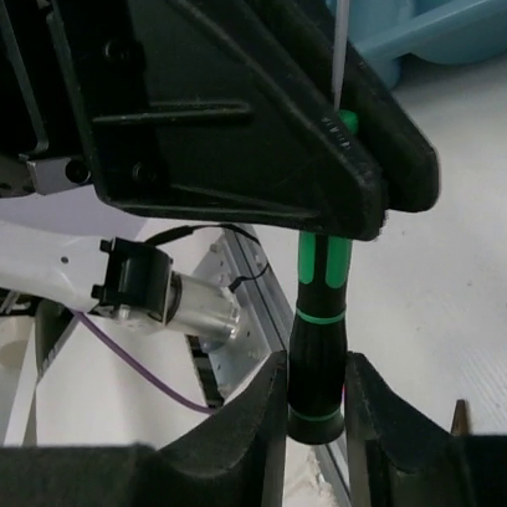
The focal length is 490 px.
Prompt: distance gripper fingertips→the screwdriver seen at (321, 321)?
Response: 2.7 centimeters

